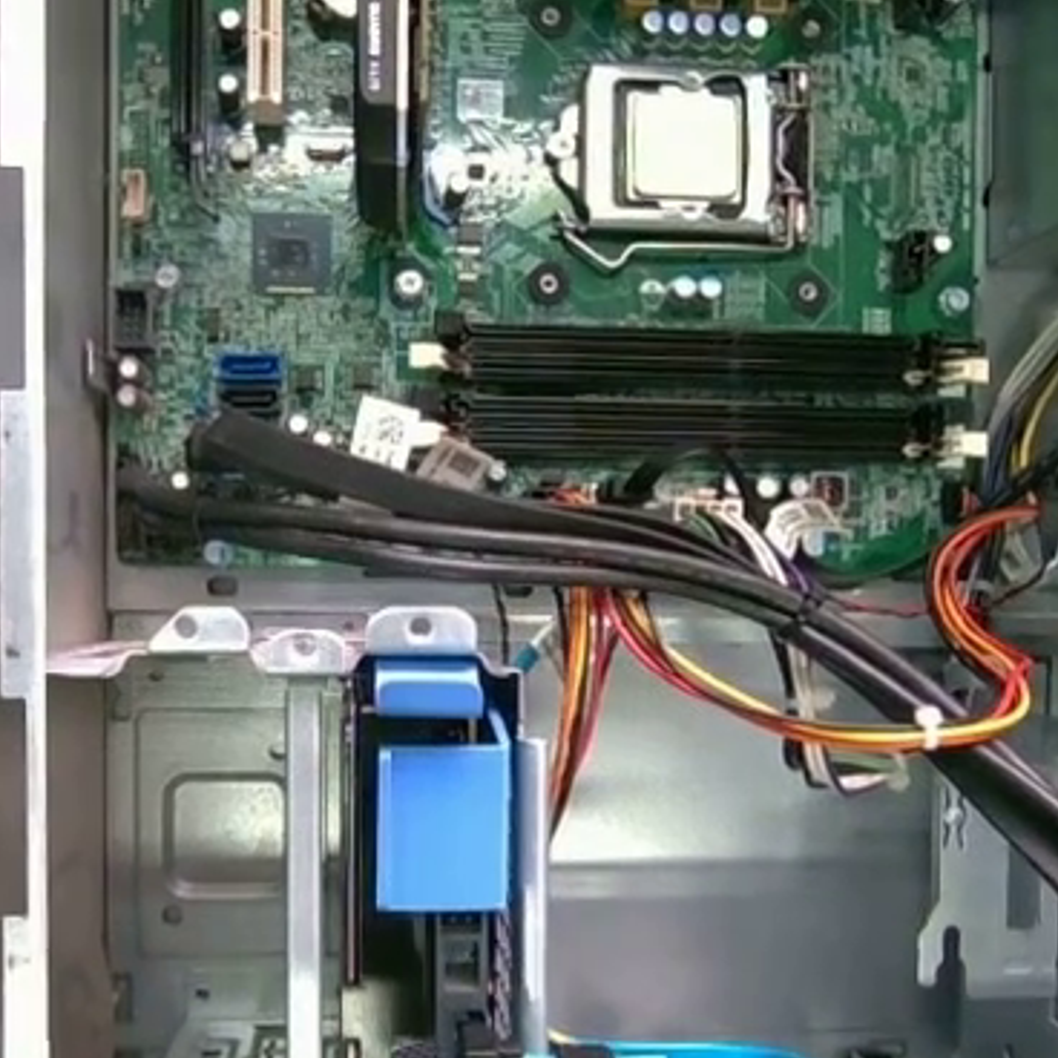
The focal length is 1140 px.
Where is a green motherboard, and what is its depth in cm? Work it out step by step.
Location: (248, 251)
Edge pixels: (119, 204), (973, 204)
Apparent size = 973 - 119 = 854 px
Actual size ≈ 24.2 cm
Depth = focal length · actual size / apparent size = 1140 · 24.2 / 854 = 32.3 cm
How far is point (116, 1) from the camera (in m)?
0.306
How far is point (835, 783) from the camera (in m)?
0.289
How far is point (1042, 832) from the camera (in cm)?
24.0
